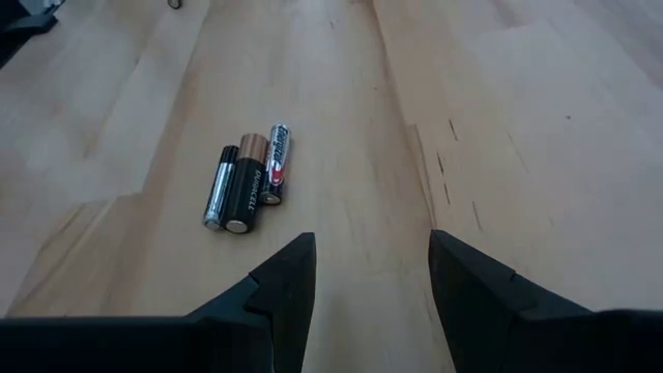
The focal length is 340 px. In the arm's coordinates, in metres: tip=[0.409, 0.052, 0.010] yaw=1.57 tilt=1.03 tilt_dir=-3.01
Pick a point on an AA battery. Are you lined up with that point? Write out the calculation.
AA battery: pixel (250, 165)
Where the gripper would land if lowered straight down: (374, 270)
Offset right in the image: about -0.051 m
Offset up in the image: about 0.049 m
Image right, in the arm's axes = (cos(yaw), sin(yaw)) = (cos(1.57), sin(1.57)) = (0.001, 1.000)
Image up, in the arm's axes = (-sin(yaw), cos(yaw)) = (-1.000, 0.001)
Move = offset right * image right + offset up * image up = -0.051 * (0.001, 1.000) + 0.049 * (-1.000, 0.001) = (-0.049, -0.051) m
Goal = tip + move = (0.409, 0.052) + (-0.049, -0.051) = (0.360, 0.001) m
Length of the move = sqrt((-0.049)^2 + (-0.051)^2) = 0.071 m
Lined up (within 0.02 m)? 0.071 >= 0.02, so no
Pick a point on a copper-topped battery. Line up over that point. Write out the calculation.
Copper-topped battery: pixel (254, 144)
Where the gripper would land if lowered straight down: (374, 270)
Offset right in the image: about -0.051 m
Offset up in the image: about 0.062 m
Image right, in the arm's axes = (cos(yaw), sin(yaw)) = (cos(1.57), sin(1.57)) = (0.001, 1.000)
Image up, in the arm's axes = (-sin(yaw), cos(yaw)) = (-1.000, 0.001)
Move = offset right * image right + offset up * image up = -0.051 * (0.001, 1.000) + 0.062 * (-1.000, 0.001) = (-0.062, -0.051) m
Goal = tip + move = (0.409, 0.052) + (-0.062, -0.051) = (0.347, 0.001) m
Length of the move = sqrt((-0.062)^2 + (-0.051)^2) = 0.080 m
Already lined up (within 0.02 m)? 0.080 >= 0.02, so no
